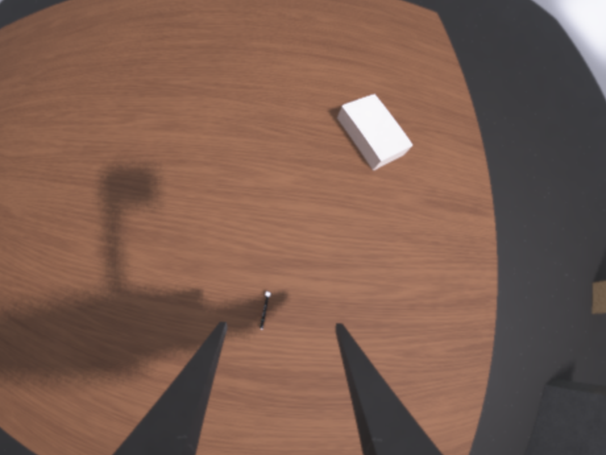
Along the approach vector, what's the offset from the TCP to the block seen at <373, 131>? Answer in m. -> 0.102 metres ahead.
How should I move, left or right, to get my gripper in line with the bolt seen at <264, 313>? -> left
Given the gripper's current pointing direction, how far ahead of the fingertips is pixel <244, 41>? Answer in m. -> Still 0.174 metres.
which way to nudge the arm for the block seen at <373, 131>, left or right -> Right, judging by the image.
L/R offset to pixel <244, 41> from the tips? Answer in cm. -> Approximately 4.2 centimetres left.
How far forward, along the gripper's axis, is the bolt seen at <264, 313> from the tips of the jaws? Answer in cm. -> About 4.2 centimetres, forward only.
